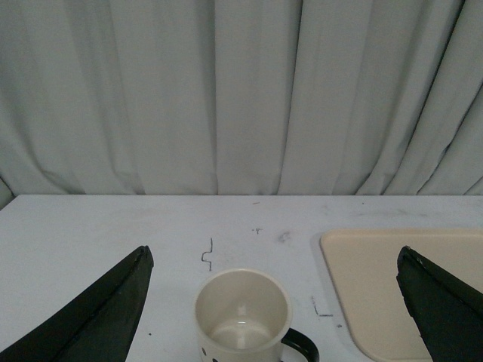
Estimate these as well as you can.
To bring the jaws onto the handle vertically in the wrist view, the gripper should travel 186 millimeters down.
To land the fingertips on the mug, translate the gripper 7 millimeters to the left, 227 millimeters down and 155 millimeters forward.
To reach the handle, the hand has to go right.
